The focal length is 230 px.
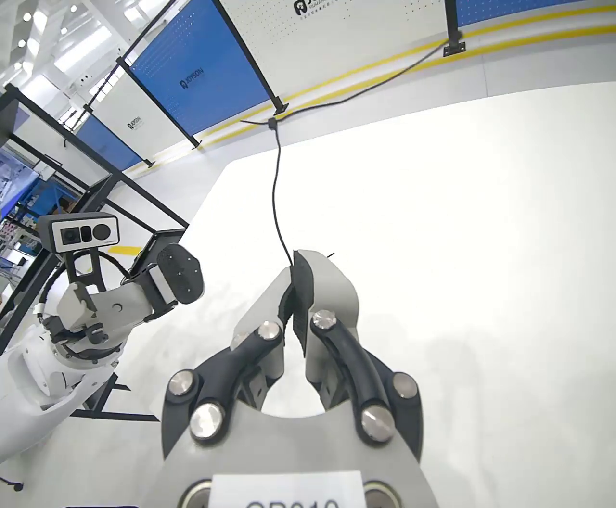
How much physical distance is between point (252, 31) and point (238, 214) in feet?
6.72

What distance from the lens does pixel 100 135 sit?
133.09 inches

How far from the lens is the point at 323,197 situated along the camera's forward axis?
41.1 centimetres

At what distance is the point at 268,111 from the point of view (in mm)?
2549

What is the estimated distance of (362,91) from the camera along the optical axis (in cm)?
166.1

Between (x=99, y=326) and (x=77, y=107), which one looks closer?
(x=99, y=326)

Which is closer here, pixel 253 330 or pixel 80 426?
pixel 253 330

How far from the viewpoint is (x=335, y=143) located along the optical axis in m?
0.48

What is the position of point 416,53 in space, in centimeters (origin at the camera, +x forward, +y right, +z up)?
(146.8, 85.9, 145.1)

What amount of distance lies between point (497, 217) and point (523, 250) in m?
0.05

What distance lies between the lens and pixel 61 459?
1317mm

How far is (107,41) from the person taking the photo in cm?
299.7

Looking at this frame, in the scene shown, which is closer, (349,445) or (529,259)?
(349,445)

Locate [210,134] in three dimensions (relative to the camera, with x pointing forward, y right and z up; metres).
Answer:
(3.184, -1.165, 1.755)

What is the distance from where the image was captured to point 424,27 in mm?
1291

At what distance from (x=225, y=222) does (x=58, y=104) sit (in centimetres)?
523.8

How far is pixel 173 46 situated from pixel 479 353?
3.26m

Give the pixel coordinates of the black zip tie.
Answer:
(274, 194)
